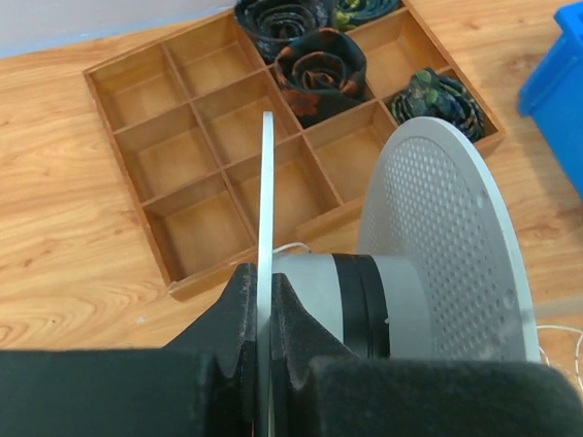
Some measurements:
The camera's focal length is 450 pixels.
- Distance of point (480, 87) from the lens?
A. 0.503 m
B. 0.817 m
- A. 0.503 m
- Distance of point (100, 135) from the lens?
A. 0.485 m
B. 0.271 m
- A. 0.485 m
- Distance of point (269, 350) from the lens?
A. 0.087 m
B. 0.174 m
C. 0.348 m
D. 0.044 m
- A. 0.087 m
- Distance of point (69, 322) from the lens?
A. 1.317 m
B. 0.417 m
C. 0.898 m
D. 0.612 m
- B. 0.417 m
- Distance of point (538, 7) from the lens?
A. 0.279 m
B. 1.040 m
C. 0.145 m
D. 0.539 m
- D. 0.539 m
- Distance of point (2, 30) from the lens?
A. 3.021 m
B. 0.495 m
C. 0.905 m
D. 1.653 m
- B. 0.495 m
